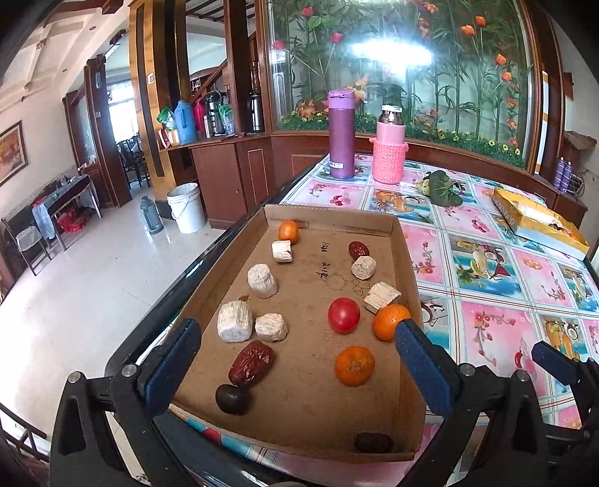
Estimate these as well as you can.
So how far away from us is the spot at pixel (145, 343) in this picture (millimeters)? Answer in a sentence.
The spot at pixel (145, 343) lies at roughly 194 millimeters from the camera.

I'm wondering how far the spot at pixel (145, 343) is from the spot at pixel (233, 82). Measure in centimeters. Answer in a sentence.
Measured in 3D, the distance from the spot at pixel (233, 82) to the spot at pixel (145, 343) is 164.4 centimeters.

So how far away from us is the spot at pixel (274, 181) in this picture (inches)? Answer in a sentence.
Looking through the camera, the spot at pixel (274, 181) is about 63.3 inches away.

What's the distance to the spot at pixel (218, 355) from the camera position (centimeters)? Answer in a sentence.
Measured from the camera, the spot at pixel (218, 355) is 19.1 centimeters away.

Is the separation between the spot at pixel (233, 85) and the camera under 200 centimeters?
yes

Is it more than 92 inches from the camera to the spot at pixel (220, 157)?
no

